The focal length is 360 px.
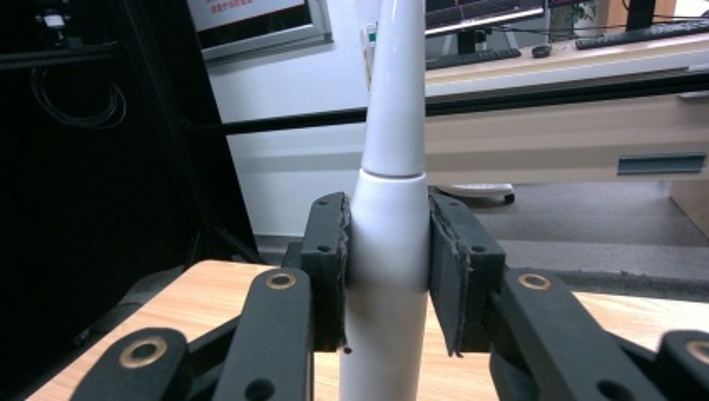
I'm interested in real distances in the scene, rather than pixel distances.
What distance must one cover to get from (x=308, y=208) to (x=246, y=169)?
339 millimetres

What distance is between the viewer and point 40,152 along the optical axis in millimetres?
1067

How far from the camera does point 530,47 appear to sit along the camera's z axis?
1372mm

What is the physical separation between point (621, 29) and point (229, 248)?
171.7 centimetres

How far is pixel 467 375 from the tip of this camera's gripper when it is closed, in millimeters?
288

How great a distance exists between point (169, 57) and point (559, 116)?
1347 mm

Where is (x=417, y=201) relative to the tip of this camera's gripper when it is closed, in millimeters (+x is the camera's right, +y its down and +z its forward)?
(7, -8, -22)

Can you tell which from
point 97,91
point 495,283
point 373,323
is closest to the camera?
point 495,283

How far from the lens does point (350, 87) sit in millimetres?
1329

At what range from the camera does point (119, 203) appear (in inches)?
49.81

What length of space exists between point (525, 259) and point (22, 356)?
1647 millimetres

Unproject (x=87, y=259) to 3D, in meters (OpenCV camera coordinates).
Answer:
(-0.871, 0.192, 1.183)

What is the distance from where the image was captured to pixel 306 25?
4.242 feet

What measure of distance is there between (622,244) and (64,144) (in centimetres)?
193.8

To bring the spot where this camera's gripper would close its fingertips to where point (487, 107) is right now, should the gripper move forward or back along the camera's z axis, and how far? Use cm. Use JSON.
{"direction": "forward", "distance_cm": 81.0}

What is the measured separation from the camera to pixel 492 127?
122.0cm

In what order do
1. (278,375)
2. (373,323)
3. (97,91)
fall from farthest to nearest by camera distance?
(97,91)
(373,323)
(278,375)

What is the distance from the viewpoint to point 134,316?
0.509m

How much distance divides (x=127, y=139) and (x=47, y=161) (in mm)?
254

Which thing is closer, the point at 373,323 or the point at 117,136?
the point at 373,323

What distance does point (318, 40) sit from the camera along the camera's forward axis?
1295 mm

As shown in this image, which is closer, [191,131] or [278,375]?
[278,375]

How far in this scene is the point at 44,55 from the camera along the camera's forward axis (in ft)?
3.447

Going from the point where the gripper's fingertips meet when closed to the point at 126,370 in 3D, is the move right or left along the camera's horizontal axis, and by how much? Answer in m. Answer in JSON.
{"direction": "left", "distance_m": 0.042}

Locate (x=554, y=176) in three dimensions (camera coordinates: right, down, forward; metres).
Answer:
(0.683, -0.086, 1.224)

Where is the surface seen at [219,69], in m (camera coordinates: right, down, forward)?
(-0.548, -0.546, 1.490)

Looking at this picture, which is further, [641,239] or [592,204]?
[592,204]
